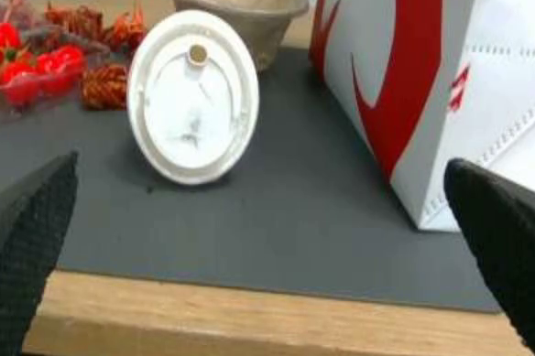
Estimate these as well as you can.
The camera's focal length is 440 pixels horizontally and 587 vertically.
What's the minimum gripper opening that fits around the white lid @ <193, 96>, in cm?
Approximately 9.1 cm.

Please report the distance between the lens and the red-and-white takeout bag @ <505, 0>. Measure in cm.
Approximately 25.0 cm.

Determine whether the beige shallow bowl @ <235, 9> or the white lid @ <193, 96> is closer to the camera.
The white lid.

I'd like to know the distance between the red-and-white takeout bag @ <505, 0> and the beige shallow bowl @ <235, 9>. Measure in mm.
Approximately 240 mm.

